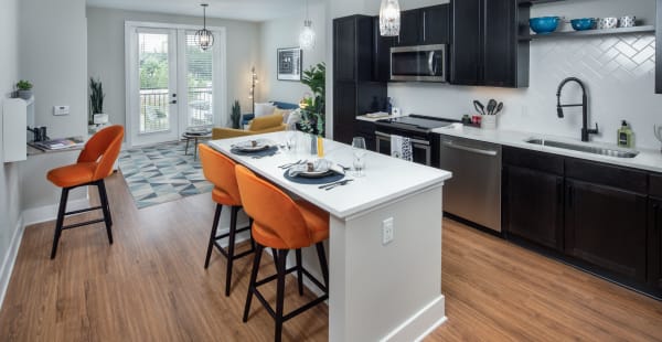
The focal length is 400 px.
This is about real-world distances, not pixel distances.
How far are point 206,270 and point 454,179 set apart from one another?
94.5 inches

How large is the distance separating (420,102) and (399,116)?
0.34m

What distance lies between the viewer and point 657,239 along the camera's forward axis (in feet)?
8.22

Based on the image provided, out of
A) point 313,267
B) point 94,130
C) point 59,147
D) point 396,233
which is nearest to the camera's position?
point 396,233

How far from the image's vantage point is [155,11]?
24.8 ft

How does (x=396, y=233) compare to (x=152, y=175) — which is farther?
(x=152, y=175)

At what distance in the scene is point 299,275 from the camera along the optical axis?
8.65ft

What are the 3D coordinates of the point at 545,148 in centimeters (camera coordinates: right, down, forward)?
(166, -17, 306)

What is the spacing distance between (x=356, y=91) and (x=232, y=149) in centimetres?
239

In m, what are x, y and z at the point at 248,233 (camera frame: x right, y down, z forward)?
(-0.75, 0.57, 3.60)

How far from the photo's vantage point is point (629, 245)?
2648mm

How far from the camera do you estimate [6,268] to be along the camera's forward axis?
9.29ft

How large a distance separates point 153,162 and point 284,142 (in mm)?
4269

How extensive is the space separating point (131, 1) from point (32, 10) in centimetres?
297

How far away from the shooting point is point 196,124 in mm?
8625

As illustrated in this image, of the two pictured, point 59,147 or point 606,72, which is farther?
point 59,147

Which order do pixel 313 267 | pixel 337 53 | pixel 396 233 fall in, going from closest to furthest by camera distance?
1. pixel 396 233
2. pixel 313 267
3. pixel 337 53

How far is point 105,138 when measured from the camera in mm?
3875

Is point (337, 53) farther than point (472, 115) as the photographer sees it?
Yes

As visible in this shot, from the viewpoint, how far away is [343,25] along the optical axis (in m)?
4.98

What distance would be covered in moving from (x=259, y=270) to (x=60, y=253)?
5.73ft

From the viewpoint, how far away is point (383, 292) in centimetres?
205

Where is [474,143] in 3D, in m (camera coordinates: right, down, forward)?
(1.31, -0.25, 3.60)
